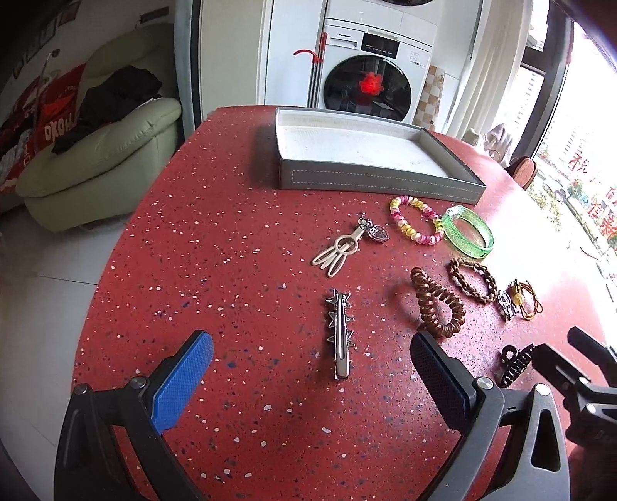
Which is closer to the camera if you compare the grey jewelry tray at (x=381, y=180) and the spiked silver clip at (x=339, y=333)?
the spiked silver clip
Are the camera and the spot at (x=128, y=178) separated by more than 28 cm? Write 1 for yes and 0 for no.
1
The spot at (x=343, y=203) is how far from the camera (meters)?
0.24 m
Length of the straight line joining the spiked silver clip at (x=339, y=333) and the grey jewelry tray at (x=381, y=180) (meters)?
0.18 m
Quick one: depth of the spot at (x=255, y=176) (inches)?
10 in
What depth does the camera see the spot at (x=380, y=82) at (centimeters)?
97 cm
